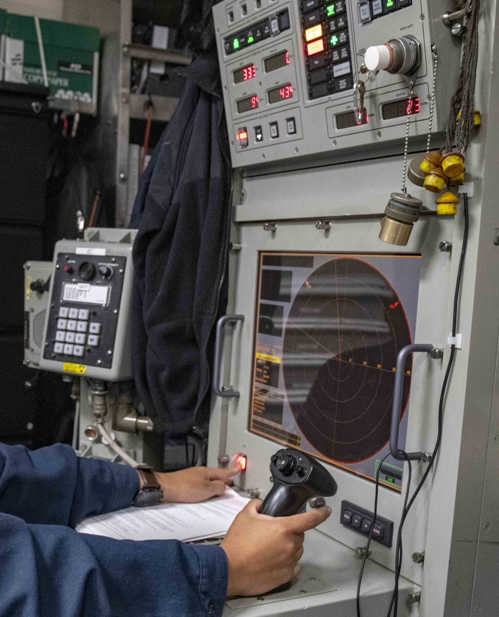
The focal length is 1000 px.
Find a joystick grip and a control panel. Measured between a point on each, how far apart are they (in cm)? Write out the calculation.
Joystick grip: at (295, 483), depth ~ 111.4 cm
Control panel: at (90, 307), depth ~ 152.6 cm
Offset across the image ~ 35.3 cm
Depth offset = 152.6 - 111.4 = 41.2 cm
Total distance = sqrt(offset across the image**2 + depth offset**2) = sqrt(35.3**2 + 41.2**2) = 54.3 cm
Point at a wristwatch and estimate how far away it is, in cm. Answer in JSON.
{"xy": [148, 488], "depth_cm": 131.3}
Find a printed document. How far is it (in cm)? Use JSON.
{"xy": [169, 520], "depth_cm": 126.7}
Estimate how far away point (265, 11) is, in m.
1.296
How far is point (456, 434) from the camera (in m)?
1.100
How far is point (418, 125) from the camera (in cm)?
113.1
